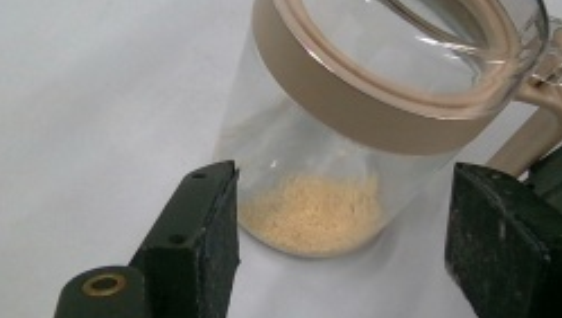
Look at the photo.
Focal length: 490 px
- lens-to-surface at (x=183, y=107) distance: 21.7 cm
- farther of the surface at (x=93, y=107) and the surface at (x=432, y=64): The surface at (x=93, y=107)
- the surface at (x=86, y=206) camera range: 18.0 cm
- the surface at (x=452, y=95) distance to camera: 13.3 cm
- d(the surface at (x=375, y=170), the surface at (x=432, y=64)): 3.6 cm
